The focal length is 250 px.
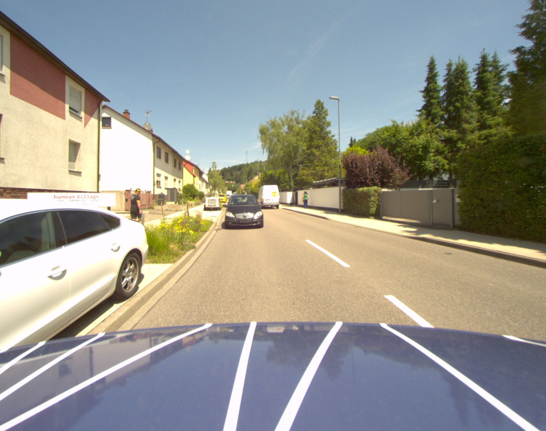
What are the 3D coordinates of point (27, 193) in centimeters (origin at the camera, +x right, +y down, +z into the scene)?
(-919, -80, 870)

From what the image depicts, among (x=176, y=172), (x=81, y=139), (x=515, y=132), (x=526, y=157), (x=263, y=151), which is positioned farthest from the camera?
(x=263, y=151)

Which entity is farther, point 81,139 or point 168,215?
point 168,215

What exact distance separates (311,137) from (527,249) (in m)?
24.1

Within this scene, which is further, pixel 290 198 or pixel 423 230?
pixel 290 198

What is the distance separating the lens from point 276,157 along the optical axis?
36342mm

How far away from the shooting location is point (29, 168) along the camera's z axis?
341 inches

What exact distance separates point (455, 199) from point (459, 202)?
95 cm

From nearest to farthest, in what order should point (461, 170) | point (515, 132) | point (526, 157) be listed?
point (526, 157) < point (461, 170) < point (515, 132)

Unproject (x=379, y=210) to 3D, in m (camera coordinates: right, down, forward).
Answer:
(5.92, -0.34, 14.70)

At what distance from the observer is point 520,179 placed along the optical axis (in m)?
7.07

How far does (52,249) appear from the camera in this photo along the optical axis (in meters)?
2.30

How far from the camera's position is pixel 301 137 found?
35715 millimetres

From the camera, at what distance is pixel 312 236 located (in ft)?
33.1

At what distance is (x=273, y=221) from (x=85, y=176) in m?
10.5

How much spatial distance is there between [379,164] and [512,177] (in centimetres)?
901

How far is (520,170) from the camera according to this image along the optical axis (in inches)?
278

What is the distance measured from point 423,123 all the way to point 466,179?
12.0 meters

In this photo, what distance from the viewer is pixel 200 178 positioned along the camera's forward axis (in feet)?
190

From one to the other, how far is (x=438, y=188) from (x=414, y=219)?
30.9 feet

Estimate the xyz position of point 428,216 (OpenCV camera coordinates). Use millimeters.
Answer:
(6543, -12, 11368)

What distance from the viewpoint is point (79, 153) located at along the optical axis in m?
11.7
